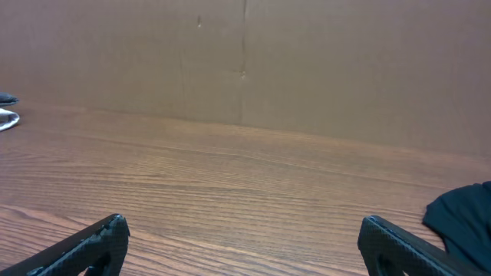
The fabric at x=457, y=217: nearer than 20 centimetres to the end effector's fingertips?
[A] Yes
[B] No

[B] No

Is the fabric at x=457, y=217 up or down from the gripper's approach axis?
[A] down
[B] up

[A] down

